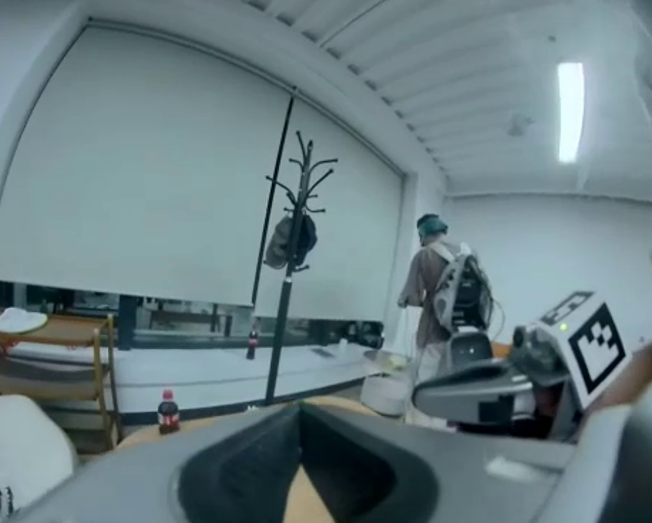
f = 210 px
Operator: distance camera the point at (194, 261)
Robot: 112.1 cm
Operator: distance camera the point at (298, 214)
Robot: 103.6 cm
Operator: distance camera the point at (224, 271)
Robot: 124.7 cm
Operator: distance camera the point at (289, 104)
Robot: 154.5 cm
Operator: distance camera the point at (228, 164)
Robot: 125.2 cm
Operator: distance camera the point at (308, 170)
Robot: 108.1 cm
